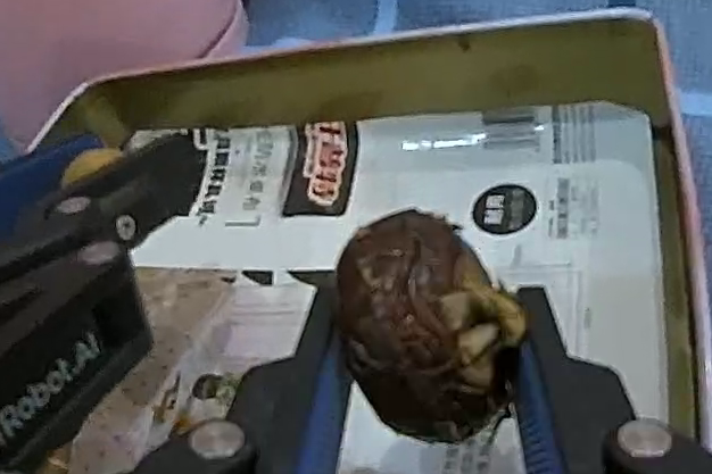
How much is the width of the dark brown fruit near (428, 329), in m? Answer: 0.036
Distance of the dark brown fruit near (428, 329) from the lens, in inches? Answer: 3.9
